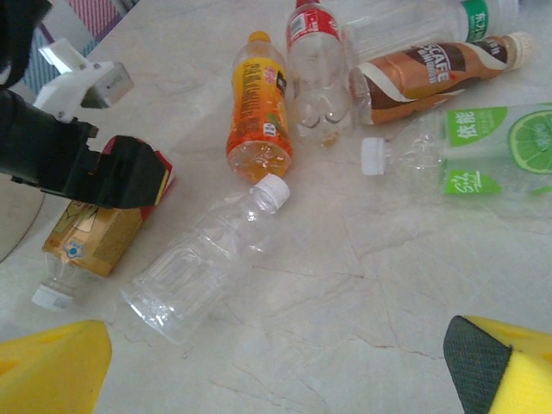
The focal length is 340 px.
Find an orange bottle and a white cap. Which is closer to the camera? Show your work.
Orange bottle: at (260, 150), depth ~ 31.1 cm
White cap: at (373, 153), depth ~ 28.1 cm
Compare the depths: 28.1 < 31.1
Closer to the camera: white cap
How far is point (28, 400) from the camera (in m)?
0.065
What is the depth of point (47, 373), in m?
0.070
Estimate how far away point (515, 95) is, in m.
0.316
